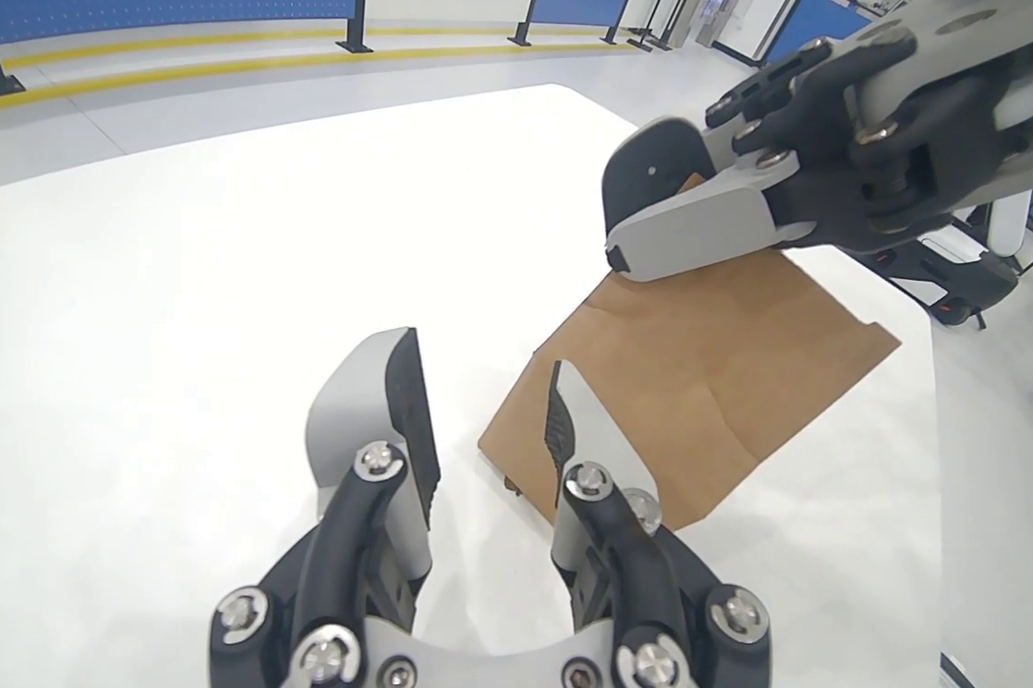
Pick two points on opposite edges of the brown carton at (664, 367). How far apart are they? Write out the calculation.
Physical size: about 8.7 cm
Edge pixels: (594, 288), (754, 469)
Size in the image = sqrt((754 - 594)^2 + (469 - 288)^2) = 242 px
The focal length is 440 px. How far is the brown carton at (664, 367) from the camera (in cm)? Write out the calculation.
Distance from the camera = focal length * physical size / size in the image = 440 * 8.7 / 242 = 15.8 cm
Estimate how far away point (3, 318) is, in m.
0.21
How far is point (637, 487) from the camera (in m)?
0.09
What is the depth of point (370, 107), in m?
1.89
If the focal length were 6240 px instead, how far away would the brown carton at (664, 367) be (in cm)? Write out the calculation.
Distance from the camera = focal length * physical size / size in the image = 6240 * 8.7 / 242 = 224.3 cm
